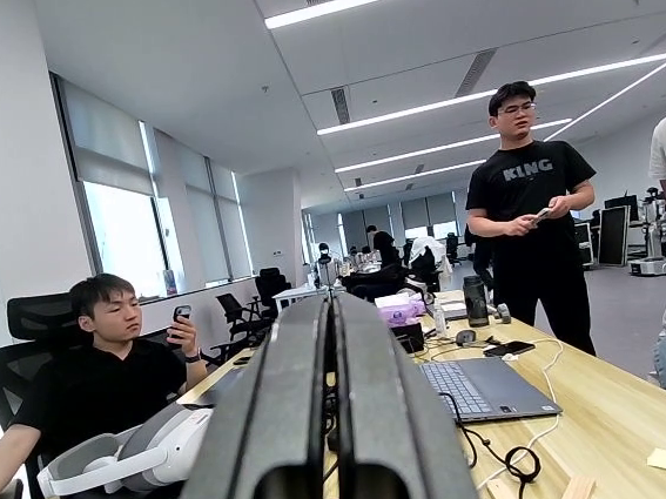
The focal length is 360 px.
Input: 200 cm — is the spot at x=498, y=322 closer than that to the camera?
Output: Yes
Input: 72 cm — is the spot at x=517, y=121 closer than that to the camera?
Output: No
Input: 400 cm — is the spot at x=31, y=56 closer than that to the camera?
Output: Yes
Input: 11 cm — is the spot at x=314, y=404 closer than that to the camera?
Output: Yes
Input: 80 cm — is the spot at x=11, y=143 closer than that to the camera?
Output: No
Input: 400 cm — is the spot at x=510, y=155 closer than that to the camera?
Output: Yes
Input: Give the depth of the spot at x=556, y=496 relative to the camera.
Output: 44 cm
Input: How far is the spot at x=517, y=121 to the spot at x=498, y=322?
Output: 95 cm
